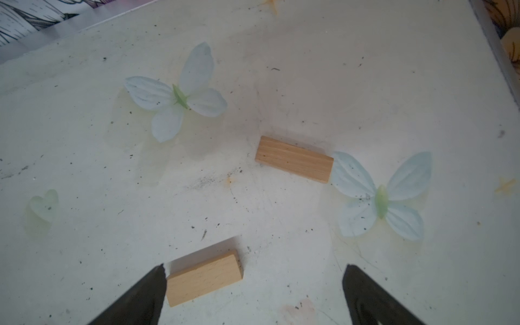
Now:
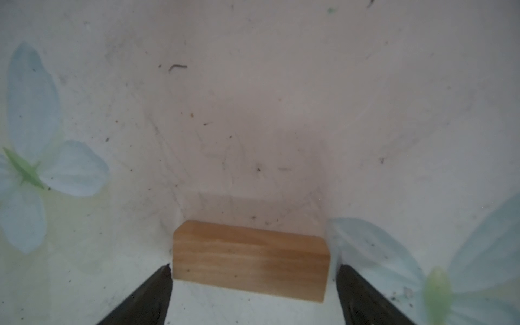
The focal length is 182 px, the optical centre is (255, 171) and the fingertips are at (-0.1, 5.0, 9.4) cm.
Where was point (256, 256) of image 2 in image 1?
[299, 153]
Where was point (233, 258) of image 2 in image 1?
[288, 152]
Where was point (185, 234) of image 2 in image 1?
[266, 138]
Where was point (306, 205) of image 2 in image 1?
[323, 142]
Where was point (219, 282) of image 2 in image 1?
[278, 164]
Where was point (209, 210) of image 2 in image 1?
[275, 135]
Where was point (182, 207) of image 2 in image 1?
[261, 132]
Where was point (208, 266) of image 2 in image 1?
[275, 155]
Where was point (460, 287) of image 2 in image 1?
[392, 197]
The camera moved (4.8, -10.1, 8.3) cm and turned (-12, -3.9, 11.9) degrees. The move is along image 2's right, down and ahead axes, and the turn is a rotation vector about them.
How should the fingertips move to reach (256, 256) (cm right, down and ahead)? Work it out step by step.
Same point in image 1: (299, 153)
Lens distortion: small
Without the rotation = (299, 153) rotated by (12, 3.9, -11.9) degrees = (306, 102)
Parallax in y = 102 - 256 = -154 px
Pixels from centre = 102 - 171 = -69 px
Depth = (focal length * move down - pixels from centre * move ahead) / parallax = (182 * (-10.1) - (-69) * 8.3) / (-154) = (-1838.2 - (-572.7)) / (-154) = -1265.5 / (-154) = 8.2 cm
Right of the camera: about 0.1 cm
Down from the camera: about 3.6 cm
From the fingertips = (right, down, depth) - fingertips = (0.1, 3.6, 8.2) - (-0.1, 5.0, 9.4) = (0.2, -1.4, -1.2) cm
Between the fingers? no
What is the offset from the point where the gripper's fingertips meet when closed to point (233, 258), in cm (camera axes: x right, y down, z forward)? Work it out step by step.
Same point in image 1: (288, 152)
Lens distortion: small
Without the rotation = (288, 152) rotated by (12, 3.9, -11.9) degrees = (294, 103)
Parallax in y = 103 - 258 = -155 px
Pixels from centre = 103 - 171 = -68 px
Depth = (focal length * move down - pixels from centre * move ahead) / parallax = (182 * (-10.1) - (-68) * 8.3) / (-155) = (-1838.2 - (-564.4)) / (-155) = -1273.8 / (-155) = 8.2 cm
Right of the camera: about -1.0 cm
Down from the camera: about 3.7 cm
From the fingertips = (right, down, depth) - fingertips = (-1.0, 3.7, 8.2) - (-0.1, 5.0, 9.4) = (-0.9, -1.3, -1.2) cm
Between the fingers? maybe
